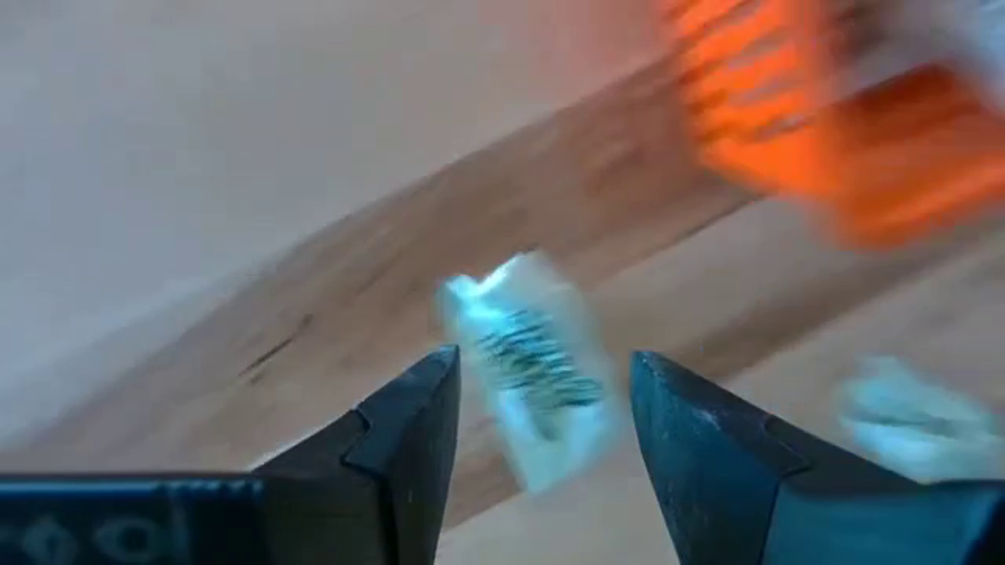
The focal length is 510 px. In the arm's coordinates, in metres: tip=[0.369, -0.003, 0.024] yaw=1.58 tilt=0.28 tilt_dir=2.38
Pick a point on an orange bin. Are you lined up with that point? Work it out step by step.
Orange bin: pixel (888, 154)
Going straight down, the gripper lands at: (528, 349)
Gap right in the image ≈ 0.064 m
Gap up in the image ≈ 0.046 m
Image right, in the arm's axes = (cos(yaw), sin(yaw)) = (cos(1.58), sin(1.58)) = (-0.009, 1.000)
Image up, in the arm's axes = (-sin(yaw), cos(yaw)) = (-1.000, -0.009)
Move = gap right * image right + gap up * image up = 0.064 * (-0.009, 1.000) + 0.046 * (-1.000, -0.009) = (-0.047, 0.064) m
New position = tip + move = (0.369, -0.003) + (-0.047, 0.064) = (0.322, 0.061) m
Distance to move = sqrt((-0.047)^2 + 0.064^2) = 0.079 m
Lined up (within 0.02 m)? 0.079 >= 0.02, so no
